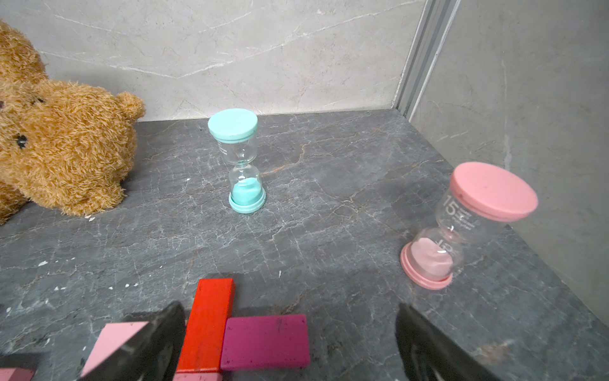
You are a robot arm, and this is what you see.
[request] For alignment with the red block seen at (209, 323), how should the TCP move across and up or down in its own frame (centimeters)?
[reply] The alignment correction needed for the red block seen at (209, 323) in the gripper's own frame is 6.3 cm to the left and 6.4 cm down.
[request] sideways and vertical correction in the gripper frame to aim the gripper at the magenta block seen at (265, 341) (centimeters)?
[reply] It's 2.0 cm to the left and 6.8 cm down.
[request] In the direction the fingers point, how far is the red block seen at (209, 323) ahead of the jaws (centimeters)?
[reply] Looks like 3.7 cm.
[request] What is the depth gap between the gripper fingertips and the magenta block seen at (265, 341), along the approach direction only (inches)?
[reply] I'd say 1.1 in.
